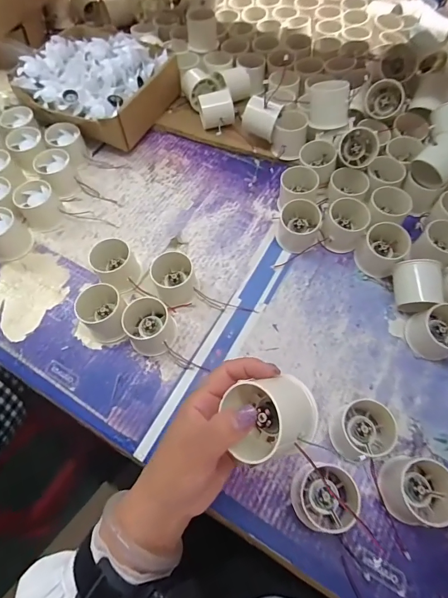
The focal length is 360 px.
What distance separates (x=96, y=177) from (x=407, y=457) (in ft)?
1.83

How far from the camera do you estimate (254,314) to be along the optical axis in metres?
0.45

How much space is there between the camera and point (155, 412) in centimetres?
40.5

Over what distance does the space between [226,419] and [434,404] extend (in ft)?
0.91

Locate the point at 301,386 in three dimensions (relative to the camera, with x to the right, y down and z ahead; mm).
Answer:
(58, 64, 270)

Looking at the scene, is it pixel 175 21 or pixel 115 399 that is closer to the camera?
pixel 115 399

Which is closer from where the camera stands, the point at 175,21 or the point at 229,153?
the point at 229,153

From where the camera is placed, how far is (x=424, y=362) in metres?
0.41

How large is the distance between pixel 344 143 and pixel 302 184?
0.258ft

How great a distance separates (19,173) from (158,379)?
40.3 centimetres

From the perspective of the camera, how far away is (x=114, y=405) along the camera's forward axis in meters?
0.41

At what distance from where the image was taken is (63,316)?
1.519 ft

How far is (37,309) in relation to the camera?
1.544 feet

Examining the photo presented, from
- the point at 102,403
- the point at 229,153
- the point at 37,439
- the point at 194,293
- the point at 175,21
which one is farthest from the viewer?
the point at 37,439

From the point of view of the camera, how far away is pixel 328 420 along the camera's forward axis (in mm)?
393

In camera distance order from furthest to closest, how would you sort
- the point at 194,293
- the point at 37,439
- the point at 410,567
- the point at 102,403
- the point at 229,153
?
the point at 37,439
the point at 229,153
the point at 194,293
the point at 102,403
the point at 410,567

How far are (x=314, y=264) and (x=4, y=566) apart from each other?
0.96m

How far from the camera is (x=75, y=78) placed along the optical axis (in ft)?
1.82

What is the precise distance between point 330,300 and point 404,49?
0.39 metres

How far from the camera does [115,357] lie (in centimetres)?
43.4

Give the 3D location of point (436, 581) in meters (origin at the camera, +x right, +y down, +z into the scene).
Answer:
(0.190, 0.250, 0.332)

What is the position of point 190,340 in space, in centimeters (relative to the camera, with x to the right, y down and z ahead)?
(-4.0, 4.9, 44.0)

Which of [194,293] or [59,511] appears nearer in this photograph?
[194,293]
